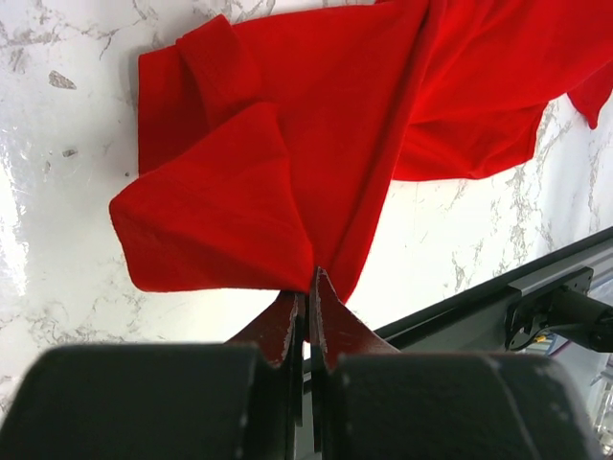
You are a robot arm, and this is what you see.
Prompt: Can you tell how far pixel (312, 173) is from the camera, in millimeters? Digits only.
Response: 230

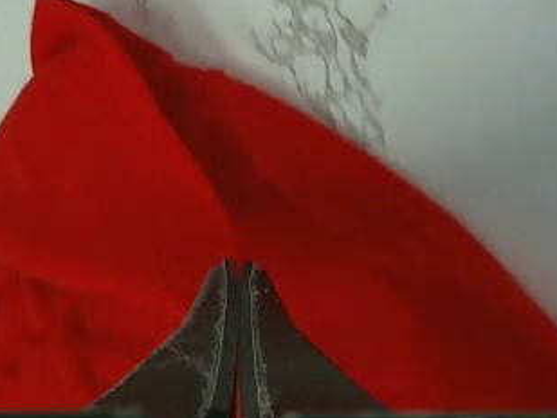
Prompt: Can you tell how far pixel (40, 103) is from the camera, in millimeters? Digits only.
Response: 204

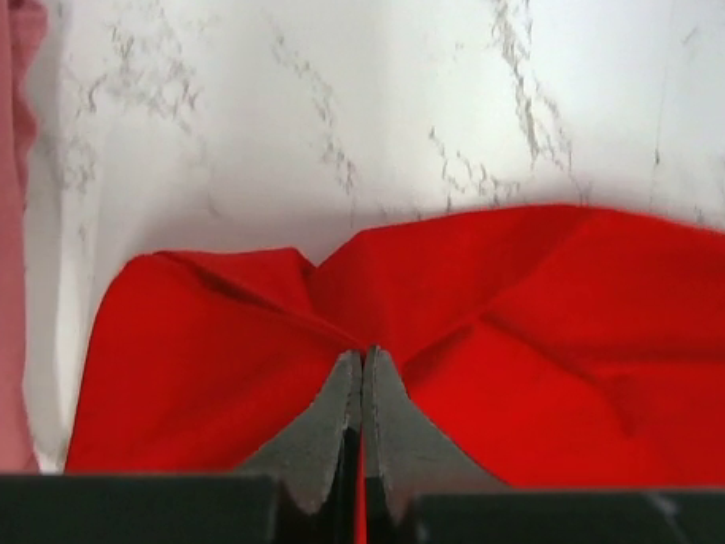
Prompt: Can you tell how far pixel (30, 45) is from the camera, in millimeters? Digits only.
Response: 201

